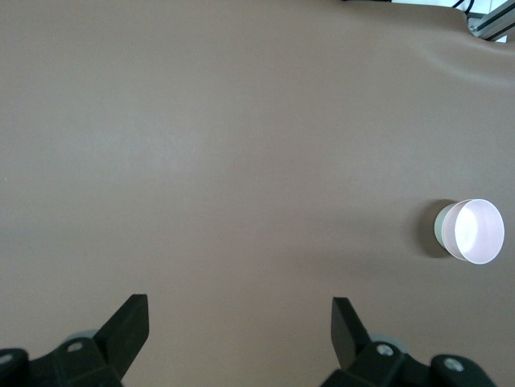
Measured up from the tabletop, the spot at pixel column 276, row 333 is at 0.0 centimeters.
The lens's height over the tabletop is 61.4 centimeters.
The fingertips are 45.3 centimeters off the tabletop.
